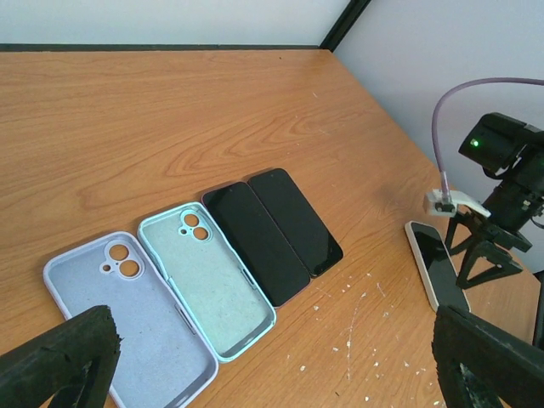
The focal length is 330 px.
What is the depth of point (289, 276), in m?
0.365
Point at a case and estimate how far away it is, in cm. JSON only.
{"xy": [231, 312], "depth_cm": 31.3}
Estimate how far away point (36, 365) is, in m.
0.064
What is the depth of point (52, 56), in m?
0.378
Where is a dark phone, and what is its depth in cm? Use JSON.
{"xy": [235, 207], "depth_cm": 37.8}
